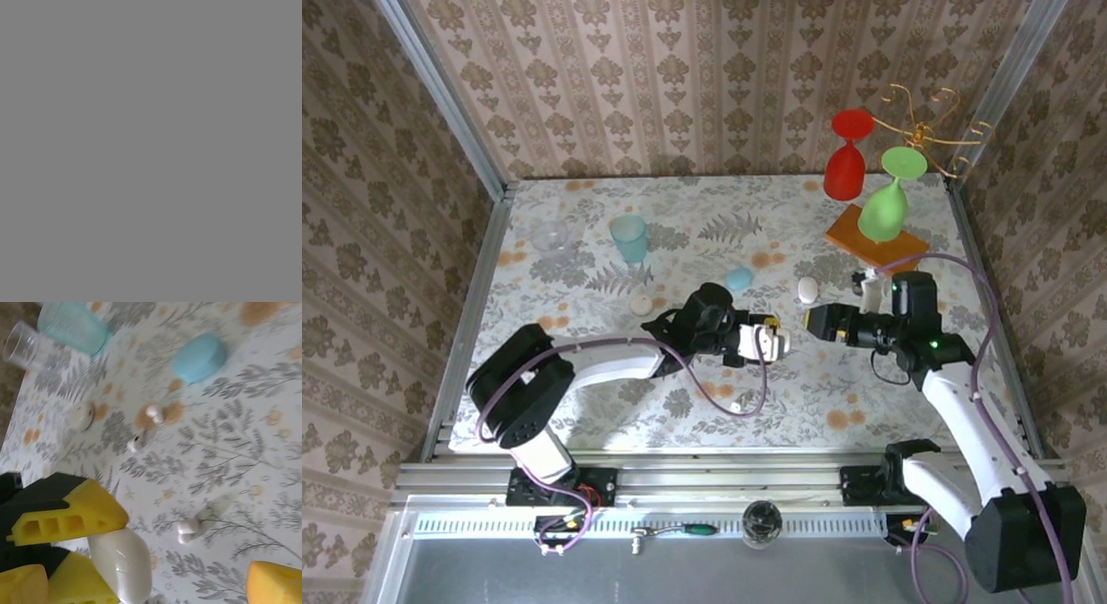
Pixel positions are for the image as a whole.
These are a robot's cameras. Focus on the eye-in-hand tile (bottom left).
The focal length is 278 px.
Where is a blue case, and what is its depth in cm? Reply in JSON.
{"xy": [200, 358], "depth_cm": 29.0}
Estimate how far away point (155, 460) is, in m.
0.33
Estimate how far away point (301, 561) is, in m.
0.21
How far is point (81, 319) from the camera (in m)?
0.43
